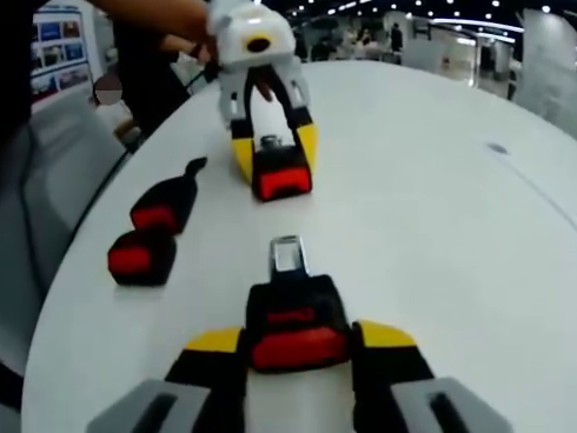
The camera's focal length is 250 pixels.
Q1. For my depth test, please say which of point [350, 142] and point [413, 82] is the farther object.
A1. Point [413, 82].

Q2. Is distance camera to point [101, 153] smaller than 10 cm? Yes or no?
A2. No.

Q3. Point [431, 358] or point [411, 150], which one's closer?
A3. Point [431, 358].

Q4. what depth is point [449, 197] at
(in centimeters)
A4. 20 cm.

Q5. Give me the range from the camera to point [392, 207]. (in centimeters)
A5. 20 cm.

